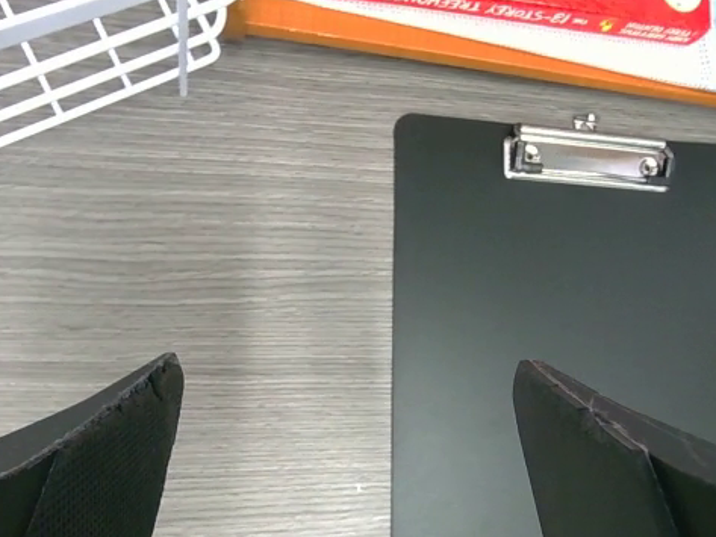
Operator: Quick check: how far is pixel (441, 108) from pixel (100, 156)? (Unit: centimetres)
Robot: Approx. 16.6 centimeters.
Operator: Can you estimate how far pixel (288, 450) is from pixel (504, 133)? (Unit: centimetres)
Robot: Approx. 19.3 centimeters.
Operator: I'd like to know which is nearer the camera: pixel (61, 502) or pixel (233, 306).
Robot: Pixel (61, 502).
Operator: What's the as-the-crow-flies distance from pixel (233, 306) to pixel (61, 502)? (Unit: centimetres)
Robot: Approx. 18.8 centimeters.
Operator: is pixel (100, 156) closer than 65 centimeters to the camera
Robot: Yes.
